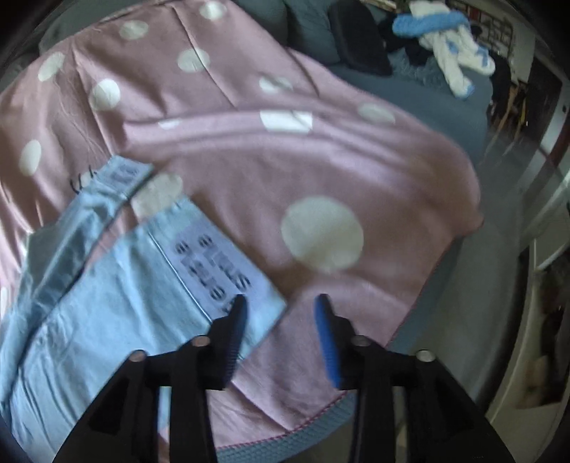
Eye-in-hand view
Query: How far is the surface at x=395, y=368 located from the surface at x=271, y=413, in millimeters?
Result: Around 95 millimeters, point to point.
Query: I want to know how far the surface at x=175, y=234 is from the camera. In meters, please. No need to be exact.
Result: Approximately 0.17 meters.
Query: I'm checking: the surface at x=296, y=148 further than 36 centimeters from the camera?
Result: No.
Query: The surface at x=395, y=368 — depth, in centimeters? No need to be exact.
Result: It's about 6 centimeters away.
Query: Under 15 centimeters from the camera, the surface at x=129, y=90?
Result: No.
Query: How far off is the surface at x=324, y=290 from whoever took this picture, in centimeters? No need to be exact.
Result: About 15 centimeters.
